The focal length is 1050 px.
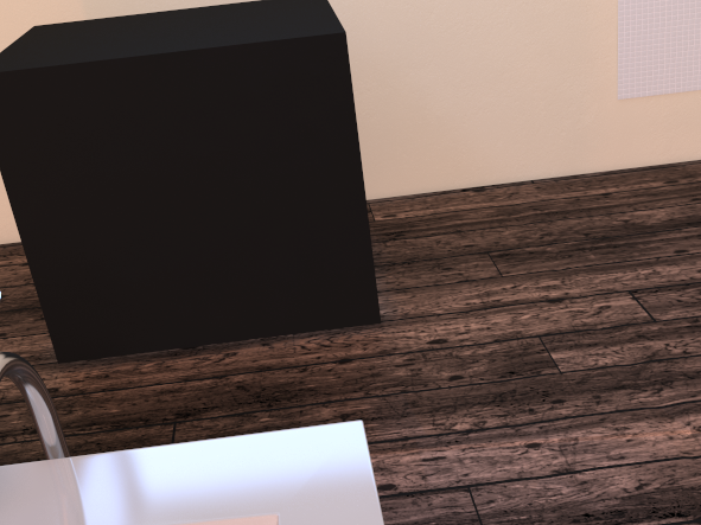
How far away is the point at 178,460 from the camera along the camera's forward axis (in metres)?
0.98

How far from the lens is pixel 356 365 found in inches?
102

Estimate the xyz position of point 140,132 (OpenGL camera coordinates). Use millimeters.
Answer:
(-503, 311, -2551)

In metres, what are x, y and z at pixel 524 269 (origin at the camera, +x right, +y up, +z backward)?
(0.51, -0.02, -3.07)

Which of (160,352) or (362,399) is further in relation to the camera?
(160,352)

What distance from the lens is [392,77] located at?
3.68m

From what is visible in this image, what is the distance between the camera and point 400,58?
3660 millimetres

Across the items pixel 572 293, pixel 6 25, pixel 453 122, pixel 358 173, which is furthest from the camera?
pixel 453 122

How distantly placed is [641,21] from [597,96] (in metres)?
0.29

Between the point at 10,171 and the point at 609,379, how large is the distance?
151 centimetres

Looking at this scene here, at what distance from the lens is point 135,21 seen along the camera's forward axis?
3060 millimetres

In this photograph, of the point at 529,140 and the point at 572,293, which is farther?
the point at 529,140

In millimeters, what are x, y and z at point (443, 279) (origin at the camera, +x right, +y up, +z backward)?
(270, -49, -3070)

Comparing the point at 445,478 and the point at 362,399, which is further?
the point at 362,399

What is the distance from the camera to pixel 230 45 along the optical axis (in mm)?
2493

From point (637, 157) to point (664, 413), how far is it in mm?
1820

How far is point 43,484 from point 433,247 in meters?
2.44

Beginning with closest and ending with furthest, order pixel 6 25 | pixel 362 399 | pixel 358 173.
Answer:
pixel 362 399 → pixel 358 173 → pixel 6 25

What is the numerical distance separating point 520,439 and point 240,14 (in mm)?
1472

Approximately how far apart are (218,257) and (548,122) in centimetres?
159

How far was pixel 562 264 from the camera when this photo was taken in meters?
3.08

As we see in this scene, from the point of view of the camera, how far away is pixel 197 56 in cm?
249

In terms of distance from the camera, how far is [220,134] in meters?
2.57
